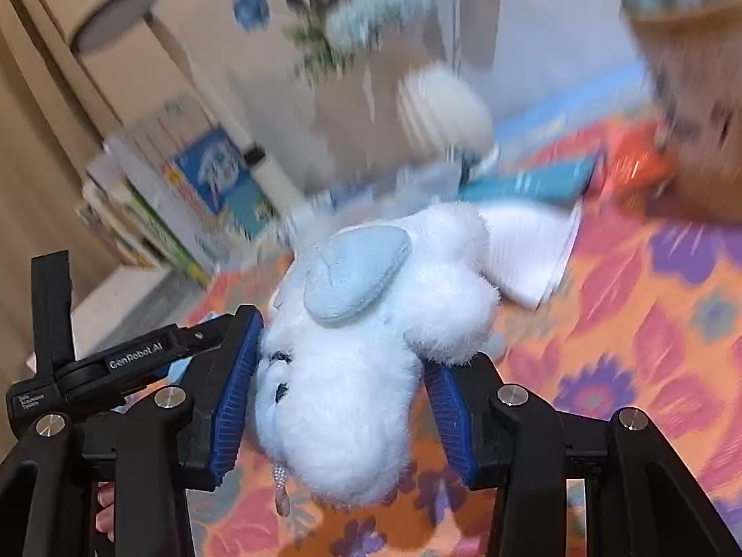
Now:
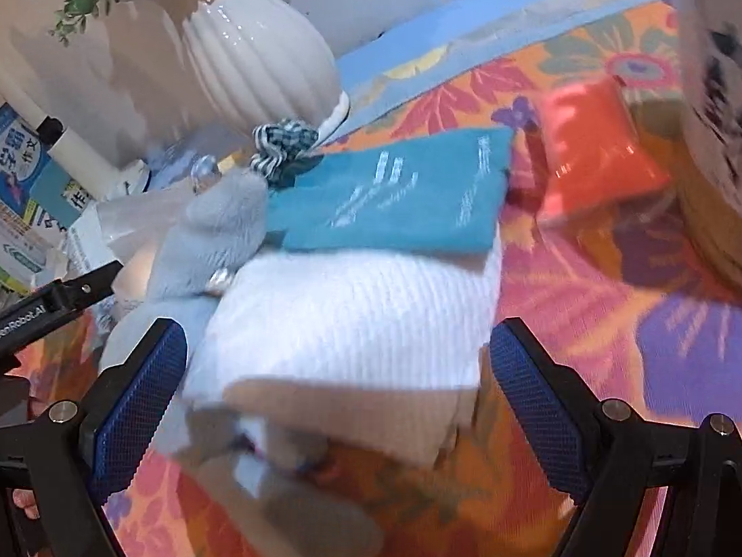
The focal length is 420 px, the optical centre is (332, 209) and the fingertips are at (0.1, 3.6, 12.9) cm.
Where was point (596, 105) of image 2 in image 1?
[638, 137]
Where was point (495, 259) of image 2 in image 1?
[576, 216]
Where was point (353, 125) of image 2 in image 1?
[502, 161]
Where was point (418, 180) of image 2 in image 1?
[540, 185]
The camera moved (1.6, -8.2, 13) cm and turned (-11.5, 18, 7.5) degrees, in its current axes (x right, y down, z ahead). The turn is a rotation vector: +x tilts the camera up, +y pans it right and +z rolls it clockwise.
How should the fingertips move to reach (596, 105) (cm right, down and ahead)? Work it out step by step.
In image 1: (638, 137)
Lens distortion: too large to triangulate
Estimated depth ≈ 13.5 cm
Right of the camera ≈ 10.2 cm
Down from the camera ≈ -4.0 cm
From the fingertips = (right, down, depth) - fingertips = (10.2, -4.0, 13.5) - (0.1, 3.6, 12.9) = (10.1, -7.6, 0.6) cm
Between the fingers? no
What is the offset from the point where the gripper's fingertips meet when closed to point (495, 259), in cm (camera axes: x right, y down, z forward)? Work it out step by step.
In image 1: (576, 216)
Lens distortion: significant, but it mostly cancels in the depth
Without the rotation = (576, 216) rotated by (11.5, -18, -7.5) degrees = (420, 114)
Shift in y = 114 - 259 = -145 px
Pixels from centre = 114 - 209 = -95 px
Depth = (focal length * move down - pixels from centre * move ahead) / shift = (420 * (-8.2) - (-95) * 13) / (-145) = (-3444 - (-1235)) / (-145) = -2209 / (-145) = 15.2 cm
Right of the camera ≈ 6.3 cm
Down from the camera ≈ 1.9 cm
From the fingertips = (right, down, depth) - fingertips = (6.3, 1.9, 15.2) - (0.1, 3.6, 12.9) = (6.2, -1.7, 2.3) cm
Between the fingers? no
